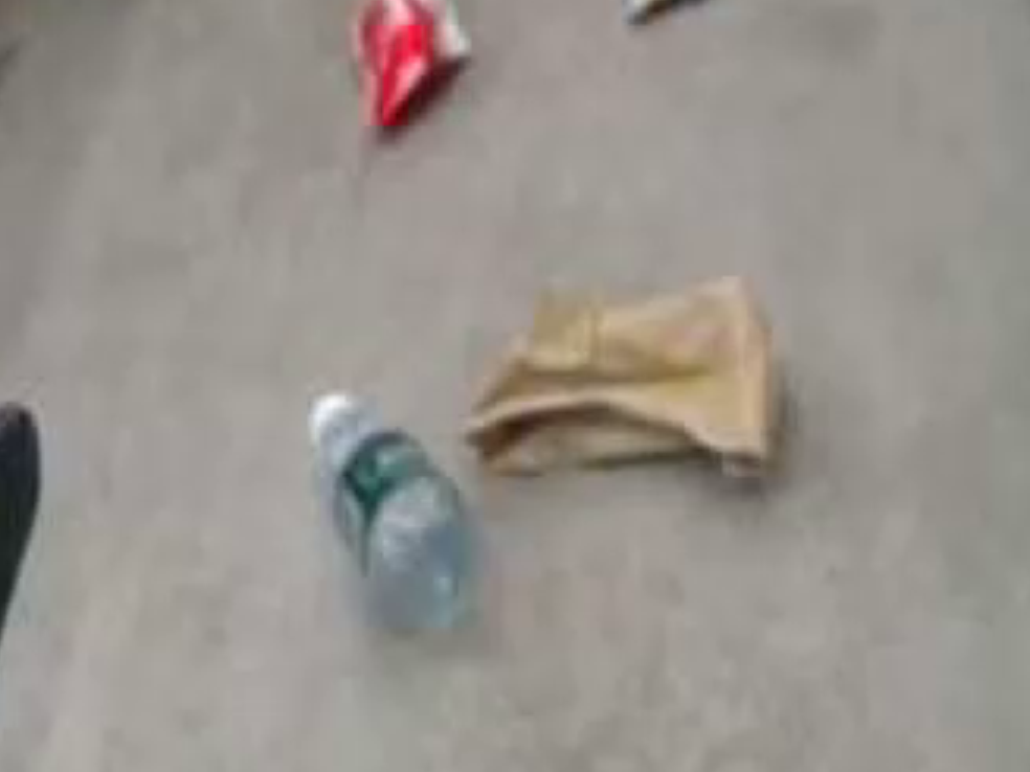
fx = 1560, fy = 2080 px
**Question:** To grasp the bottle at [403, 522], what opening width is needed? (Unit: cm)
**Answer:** Approx. 6.3 centimetres

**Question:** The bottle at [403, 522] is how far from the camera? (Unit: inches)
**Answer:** Approx. 31.9 inches

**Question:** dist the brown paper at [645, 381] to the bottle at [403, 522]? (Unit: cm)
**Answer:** Approx. 14.5 centimetres

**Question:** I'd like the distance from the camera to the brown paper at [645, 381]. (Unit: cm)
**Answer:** Approx. 84.9 centimetres

